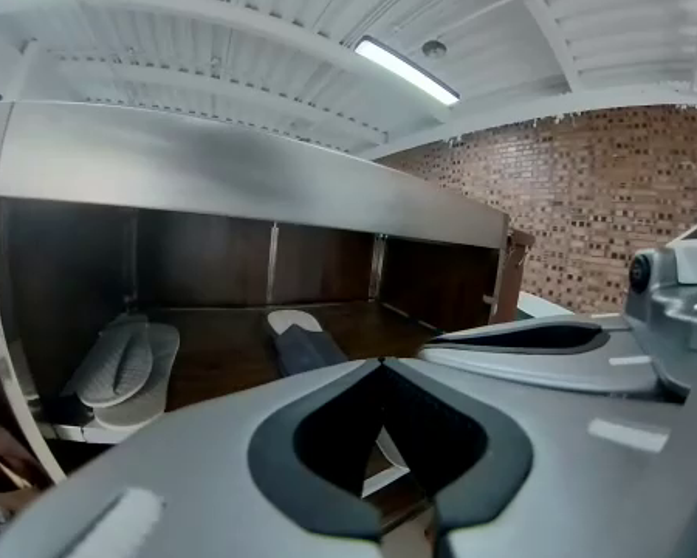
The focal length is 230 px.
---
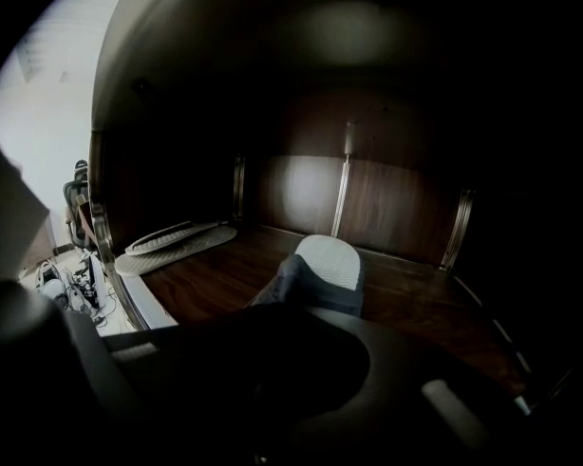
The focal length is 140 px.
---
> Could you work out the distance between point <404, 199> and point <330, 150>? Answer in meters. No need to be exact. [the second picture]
0.2
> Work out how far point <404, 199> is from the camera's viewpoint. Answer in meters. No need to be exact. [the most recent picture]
0.3
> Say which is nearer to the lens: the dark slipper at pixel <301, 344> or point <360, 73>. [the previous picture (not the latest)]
dark slipper at pixel <301, 344>
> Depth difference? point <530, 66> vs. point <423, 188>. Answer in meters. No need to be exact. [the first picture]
1.0
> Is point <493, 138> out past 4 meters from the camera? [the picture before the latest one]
no
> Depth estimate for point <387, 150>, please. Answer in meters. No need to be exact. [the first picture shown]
3.7
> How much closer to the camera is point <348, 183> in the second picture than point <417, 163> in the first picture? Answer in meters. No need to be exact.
2.8
